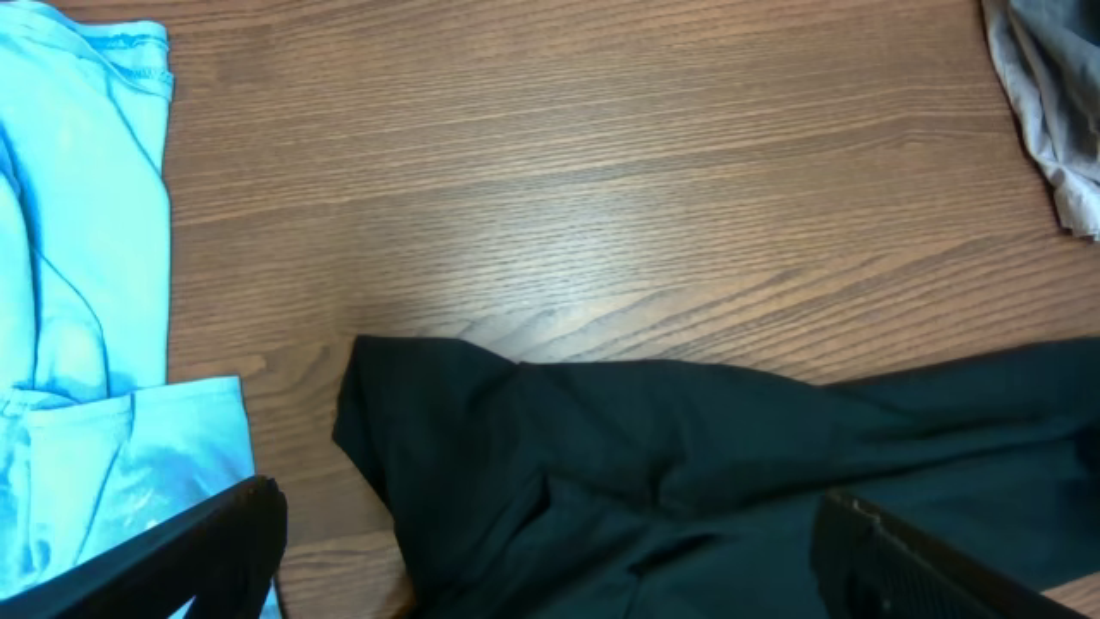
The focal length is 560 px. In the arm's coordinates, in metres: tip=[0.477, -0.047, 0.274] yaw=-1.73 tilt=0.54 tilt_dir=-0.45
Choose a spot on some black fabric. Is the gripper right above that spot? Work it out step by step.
Black fabric: at (602, 489)
Going straight down, the gripper lands at: (479, 386)
Gap right in the picture ~ 0.082 m
Gap up in the picture ~ -0.068 m
Picture right, in the arm's axes = (cos(yaw), sin(yaw)) = (cos(-1.73), sin(-1.73)) = (-0.159, -0.987)
Picture up, in the arm's axes = (-sin(yaw), cos(yaw)) = (0.987, -0.159)
Move = gap right * picture right + gap up * picture up = 0.082 * (-0.159, -0.987) + (-0.068) * (0.987, -0.159) = (-0.080, -0.070) m
New position = tip + move = (0.477, -0.047) + (-0.080, -0.070) = (0.397, -0.117) m
Length of the move = sqrt((-0.080)**2 + (-0.070)**2) = 0.106 m
Lined up (within 0.02 m)? 0.106 >= 0.02, so no
